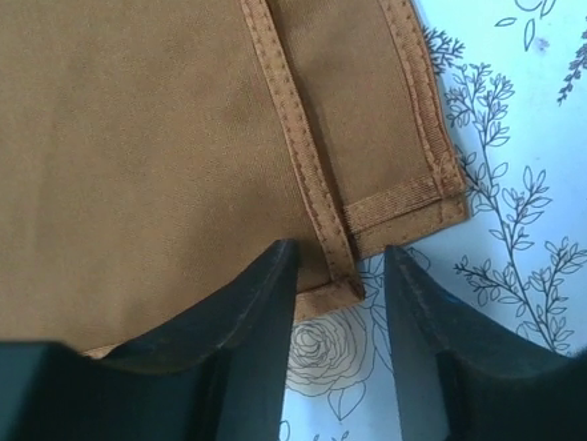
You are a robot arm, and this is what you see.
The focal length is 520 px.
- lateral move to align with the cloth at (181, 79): Left: 0.048 m.
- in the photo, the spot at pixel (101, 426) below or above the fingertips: Below.
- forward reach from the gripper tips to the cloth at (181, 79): 0.045 m.
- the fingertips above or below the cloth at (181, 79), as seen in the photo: Below.
